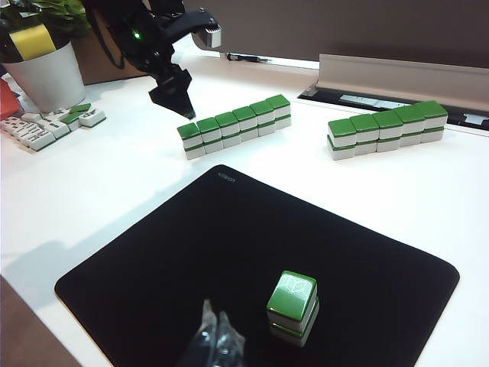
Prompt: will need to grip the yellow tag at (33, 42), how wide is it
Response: 68 mm

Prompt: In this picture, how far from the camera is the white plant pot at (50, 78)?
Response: 772 mm

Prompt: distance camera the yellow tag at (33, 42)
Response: 715 mm

